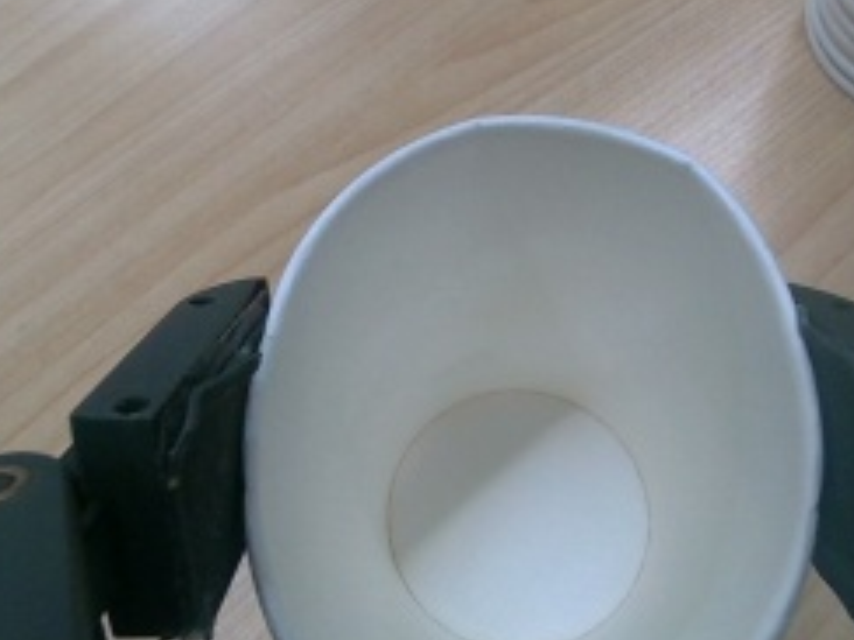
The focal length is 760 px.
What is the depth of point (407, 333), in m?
0.118
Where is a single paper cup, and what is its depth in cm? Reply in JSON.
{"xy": [530, 463], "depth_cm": 14.3}
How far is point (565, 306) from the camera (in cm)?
11.9
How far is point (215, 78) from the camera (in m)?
0.229
